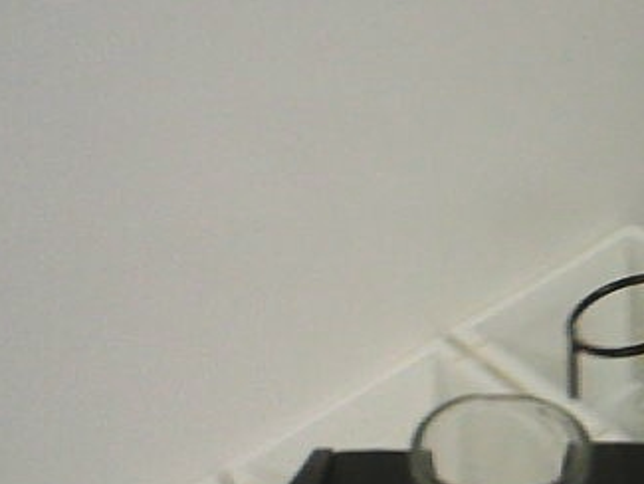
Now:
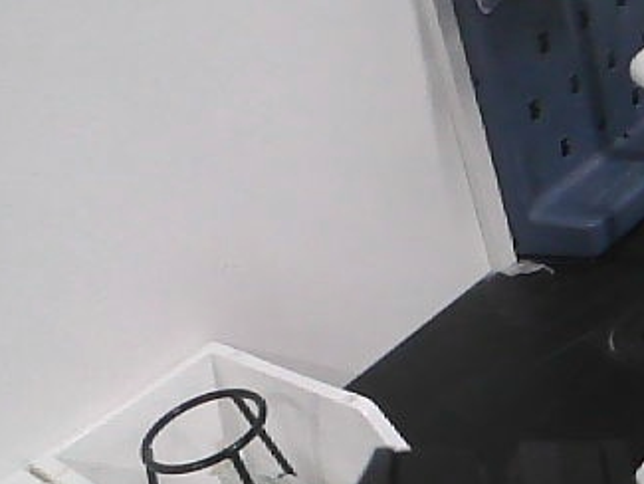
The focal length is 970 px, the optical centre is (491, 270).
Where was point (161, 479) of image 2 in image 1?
[581, 359]
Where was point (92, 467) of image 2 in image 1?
[506, 340]
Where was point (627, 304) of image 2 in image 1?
out of view
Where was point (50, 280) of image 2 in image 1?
[480, 140]
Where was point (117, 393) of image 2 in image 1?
[532, 267]
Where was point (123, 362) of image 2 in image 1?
[540, 234]
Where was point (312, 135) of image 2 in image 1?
out of view
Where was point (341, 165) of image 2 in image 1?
out of view
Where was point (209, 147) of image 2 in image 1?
out of view
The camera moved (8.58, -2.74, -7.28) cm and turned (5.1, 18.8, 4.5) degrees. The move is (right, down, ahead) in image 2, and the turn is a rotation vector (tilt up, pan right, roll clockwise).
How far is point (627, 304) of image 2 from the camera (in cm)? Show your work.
Same point in image 1: out of view, so can't triangulate
Estimated depth ≈ 89.1 cm
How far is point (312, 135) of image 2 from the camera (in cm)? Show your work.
Same point in image 1: out of view, so can't triangulate
Estimated depth ≈ 80.8 cm
